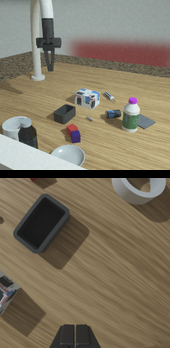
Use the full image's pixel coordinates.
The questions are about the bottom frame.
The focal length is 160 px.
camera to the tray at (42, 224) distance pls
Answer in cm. 27.1 cm, roughly.
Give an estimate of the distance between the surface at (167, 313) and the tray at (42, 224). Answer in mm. Best guess: 326 mm.
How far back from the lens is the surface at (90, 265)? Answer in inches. I'd estimate 11.3 in.
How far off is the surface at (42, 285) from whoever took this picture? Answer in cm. I'd estimate 28.4 cm.
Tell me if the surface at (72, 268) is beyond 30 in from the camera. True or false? False.
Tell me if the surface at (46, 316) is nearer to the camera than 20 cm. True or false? False.
